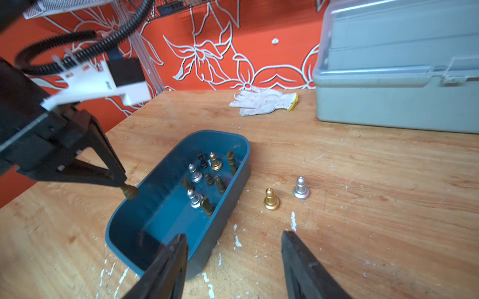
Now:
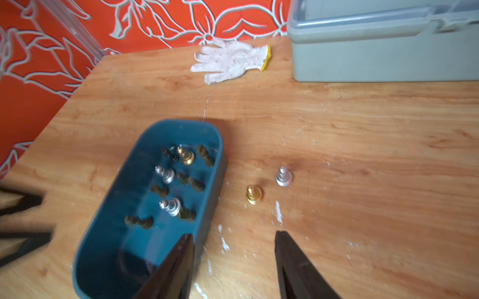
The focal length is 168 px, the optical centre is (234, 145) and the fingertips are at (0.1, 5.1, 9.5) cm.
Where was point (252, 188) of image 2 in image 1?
[271, 193]
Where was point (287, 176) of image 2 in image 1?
[305, 188]
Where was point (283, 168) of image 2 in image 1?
[302, 180]
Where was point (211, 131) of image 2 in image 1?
[241, 143]
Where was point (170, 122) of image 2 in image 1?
[208, 133]
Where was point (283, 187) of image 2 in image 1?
[299, 200]
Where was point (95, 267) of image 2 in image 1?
[123, 235]
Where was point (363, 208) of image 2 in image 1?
[381, 230]
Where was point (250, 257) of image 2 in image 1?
[261, 258]
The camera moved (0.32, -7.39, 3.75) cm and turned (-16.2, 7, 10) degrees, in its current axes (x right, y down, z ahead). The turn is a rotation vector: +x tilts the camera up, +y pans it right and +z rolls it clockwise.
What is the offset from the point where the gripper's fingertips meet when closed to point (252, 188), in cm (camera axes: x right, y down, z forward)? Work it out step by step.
Match in image 1: (271, 193)
Lens distortion: small
Corrected for the turn = (271, 193) rotated by (16.2, -7, -10) degrees = (252, 139)
Disparity in y = 139 − 188 = -49 px
Pixels from centre = 139 − 145 = -6 px
Depth = (focal length × move down − pixels from centre × move ahead) ÷ disparity = (168 × (-7.39) − (-6) × 3.75) ÷ (-49) = (-1241.52 − (-22.5)) ÷ (-49) = -1219.02 ÷ (-49) = 24.9 cm
Right of the camera ≈ 2.7 cm
Down from the camera ≈ 5.9 cm
From the fingertips = (right, down, depth) − fingertips = (2.7, 5.9, 24.9) − (0.1, 5.1, 9.5) = (2.6, 0.8, 15.4) cm
Between the fingers? no
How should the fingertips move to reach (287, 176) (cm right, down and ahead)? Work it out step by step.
Match in image 1: (305, 188)
Lens distortion: small
Corrected for the turn = (305, 188) rotated by (16.2, -7, -10) degrees = (283, 129)
Disparity in y = 129 − 176 = -47 px
Pixels from centre = 129 − 145 = -16 px
Depth = (focal length × move down − pixels from centre × move ahead) ÷ disparity = (168 × (-7.39) − (-16) × 3.75) ÷ (-47) = (-1241.52 − (-60)) ÷ (-47) = -1181.52 ÷ (-47) = 25.1 cm
Right of the camera ≈ 8.0 cm
Down from the camera ≈ 4.2 cm
From the fingertips = (right, down, depth) − fingertips = (8.0, 4.2, 25.1) − (0.1, 5.1, 9.5) = (7.9, -0.9, 15.6) cm
Between the fingers? no
